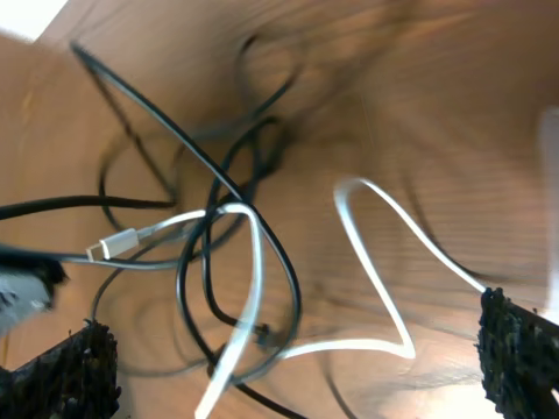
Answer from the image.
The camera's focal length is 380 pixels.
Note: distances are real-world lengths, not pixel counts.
Operator: How far is the spot at pixel (306, 122) located from the spot at pixel (289, 397)? A rough figure will do.
Robot: 0.20 m
Operator: The spot at pixel (306, 122) — depth? A rough figure will do.
Robot: 0.28 m
Operator: In this image, is the spot at pixel (174, 94) over 0.25 m away from the camera?
Robot: yes
Operator: Say how far the spot at pixel (333, 45) is from the spot at pixel (282, 327). A rough figure will do.
Robot: 0.21 m
Operator: So how far away from us is the spot at pixel (282, 327) in this picture? A rough figure will do.
Robot: 0.28 m
Operator: What is the Euclidean distance between the spot at pixel (446, 78) and the spot at pixel (163, 32)? A rough figure will do.
Robot: 0.36 m
